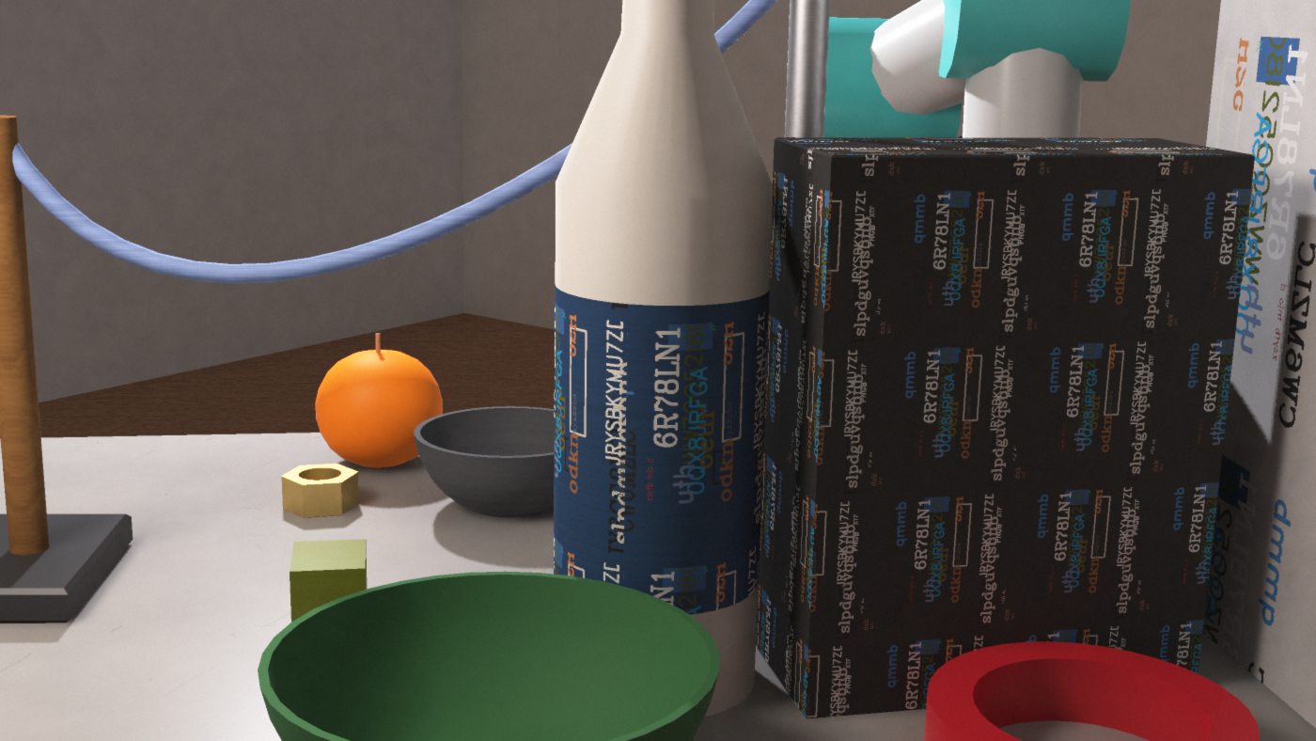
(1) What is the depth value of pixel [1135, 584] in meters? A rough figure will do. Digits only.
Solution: 0.57
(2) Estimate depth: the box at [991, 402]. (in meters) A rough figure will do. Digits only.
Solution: 0.54
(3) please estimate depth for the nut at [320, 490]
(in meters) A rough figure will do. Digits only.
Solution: 0.75
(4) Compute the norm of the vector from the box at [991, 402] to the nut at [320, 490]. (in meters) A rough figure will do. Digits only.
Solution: 0.35
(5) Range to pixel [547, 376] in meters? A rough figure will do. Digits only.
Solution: 4.35
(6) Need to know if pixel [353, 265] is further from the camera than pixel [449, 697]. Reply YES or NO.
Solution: YES
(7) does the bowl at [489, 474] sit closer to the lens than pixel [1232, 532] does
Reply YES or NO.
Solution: NO
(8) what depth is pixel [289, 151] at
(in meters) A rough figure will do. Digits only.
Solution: 4.49
